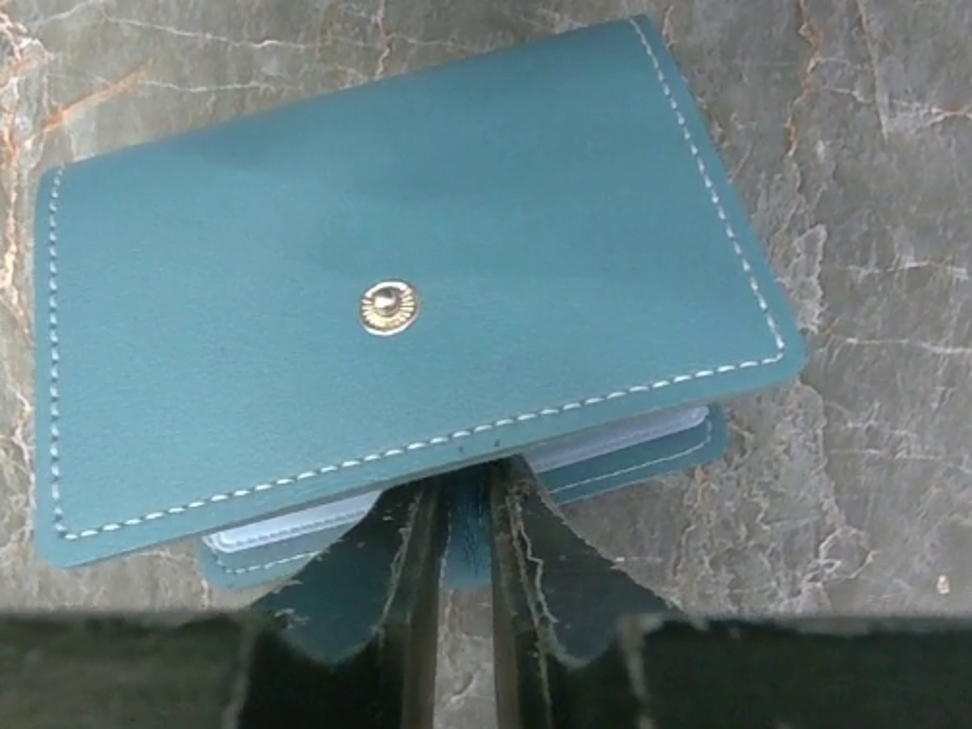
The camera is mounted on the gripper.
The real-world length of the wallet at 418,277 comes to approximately 0.10m.
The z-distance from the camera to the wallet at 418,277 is 0.12m.
